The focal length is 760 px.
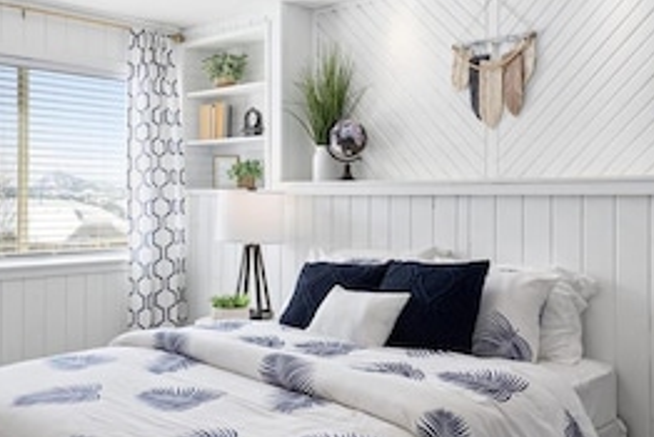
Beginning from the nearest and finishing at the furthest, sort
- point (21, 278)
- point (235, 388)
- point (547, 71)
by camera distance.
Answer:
point (235, 388) < point (547, 71) < point (21, 278)

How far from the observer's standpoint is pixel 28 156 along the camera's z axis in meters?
4.31

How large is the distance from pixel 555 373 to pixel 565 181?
0.82 m

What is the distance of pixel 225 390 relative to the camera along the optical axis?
238 centimetres

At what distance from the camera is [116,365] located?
2.64 meters

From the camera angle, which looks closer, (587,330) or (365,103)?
(587,330)

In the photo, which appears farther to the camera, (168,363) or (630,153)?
(630,153)

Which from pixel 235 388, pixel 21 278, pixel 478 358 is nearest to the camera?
pixel 235 388

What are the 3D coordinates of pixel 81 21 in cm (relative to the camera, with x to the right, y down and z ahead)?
(-147, -118, 439)

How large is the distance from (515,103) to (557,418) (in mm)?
1590

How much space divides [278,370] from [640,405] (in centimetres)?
150

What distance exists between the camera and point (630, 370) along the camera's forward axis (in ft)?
9.94

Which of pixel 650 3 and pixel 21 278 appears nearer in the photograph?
pixel 650 3

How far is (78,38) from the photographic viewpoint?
440 cm

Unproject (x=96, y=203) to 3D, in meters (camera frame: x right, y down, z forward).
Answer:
(-1.44, -0.10, 4.64)

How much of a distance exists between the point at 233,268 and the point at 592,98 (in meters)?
2.32

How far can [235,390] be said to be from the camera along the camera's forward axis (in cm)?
238

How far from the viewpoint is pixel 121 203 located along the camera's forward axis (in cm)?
474

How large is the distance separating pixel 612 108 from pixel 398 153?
3.72ft

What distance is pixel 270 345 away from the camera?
2.78m

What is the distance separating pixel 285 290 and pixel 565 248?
5.55 feet

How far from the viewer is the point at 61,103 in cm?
443

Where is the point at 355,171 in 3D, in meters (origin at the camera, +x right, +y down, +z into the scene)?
(0.15, -0.27, 4.18)
